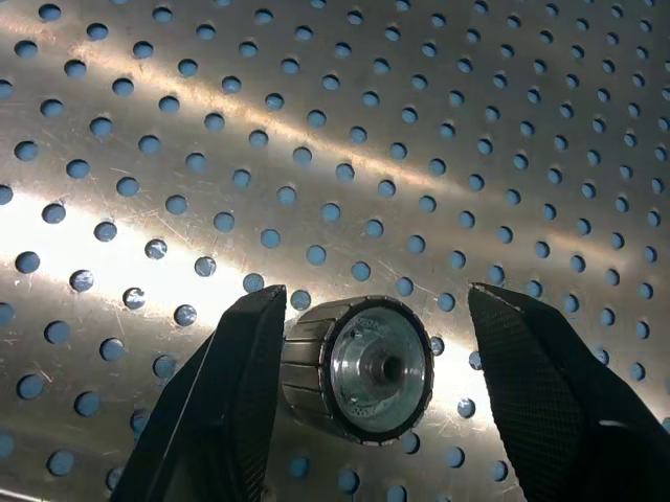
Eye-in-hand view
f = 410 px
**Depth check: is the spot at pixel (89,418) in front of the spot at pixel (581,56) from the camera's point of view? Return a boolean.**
true

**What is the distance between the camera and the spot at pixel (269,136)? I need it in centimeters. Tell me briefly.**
I'd say 17.2 centimetres.

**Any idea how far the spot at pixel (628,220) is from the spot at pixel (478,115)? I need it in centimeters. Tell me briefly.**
My estimate is 9.6 centimetres.

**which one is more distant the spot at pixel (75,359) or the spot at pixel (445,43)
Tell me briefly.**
The spot at pixel (445,43) is the more distant one.

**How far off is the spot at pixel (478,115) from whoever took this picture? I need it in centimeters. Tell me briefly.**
It's about 20.3 centimetres away.

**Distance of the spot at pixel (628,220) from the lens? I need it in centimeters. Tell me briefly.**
Close to 21.1 centimetres.

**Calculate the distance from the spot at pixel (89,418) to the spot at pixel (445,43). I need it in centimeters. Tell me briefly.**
About 22.2 centimetres.

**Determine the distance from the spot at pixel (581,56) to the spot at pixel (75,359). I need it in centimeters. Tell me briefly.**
Estimated: 28.4 centimetres.

